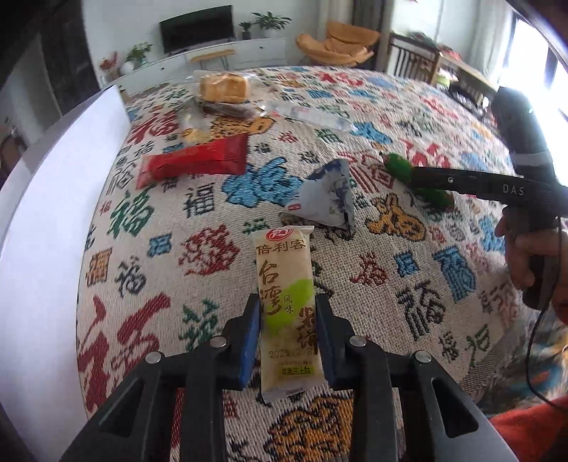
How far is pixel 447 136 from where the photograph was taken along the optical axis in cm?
28.6

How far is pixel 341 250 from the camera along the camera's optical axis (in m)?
0.162

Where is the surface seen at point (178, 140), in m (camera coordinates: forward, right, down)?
(0.244, -0.146, -0.140)

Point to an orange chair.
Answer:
(337, 44)

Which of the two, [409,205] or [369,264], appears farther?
[409,205]

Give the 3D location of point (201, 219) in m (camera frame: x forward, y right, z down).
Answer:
(0.176, -0.074, -0.022)

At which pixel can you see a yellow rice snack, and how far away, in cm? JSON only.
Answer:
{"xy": [285, 295], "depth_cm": 10.9}

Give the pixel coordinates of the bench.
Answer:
(212, 55)

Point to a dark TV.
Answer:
(197, 28)

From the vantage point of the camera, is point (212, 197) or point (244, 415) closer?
point (244, 415)

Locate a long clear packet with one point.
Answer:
(312,116)

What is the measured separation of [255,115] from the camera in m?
0.264

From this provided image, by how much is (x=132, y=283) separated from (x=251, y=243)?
0.350ft

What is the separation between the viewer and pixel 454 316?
0.131 meters

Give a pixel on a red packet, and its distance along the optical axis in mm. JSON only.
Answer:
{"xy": [193, 164], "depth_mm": 180}

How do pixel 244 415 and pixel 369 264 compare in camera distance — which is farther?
pixel 369 264

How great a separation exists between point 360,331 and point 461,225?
0.541ft

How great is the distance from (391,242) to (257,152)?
164 millimetres

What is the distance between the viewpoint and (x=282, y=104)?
0.262 meters

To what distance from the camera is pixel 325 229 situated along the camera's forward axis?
0.171 m

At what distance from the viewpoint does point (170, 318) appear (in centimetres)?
13.2

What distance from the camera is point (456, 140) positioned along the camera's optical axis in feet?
0.930

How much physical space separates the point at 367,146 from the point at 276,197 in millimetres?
139
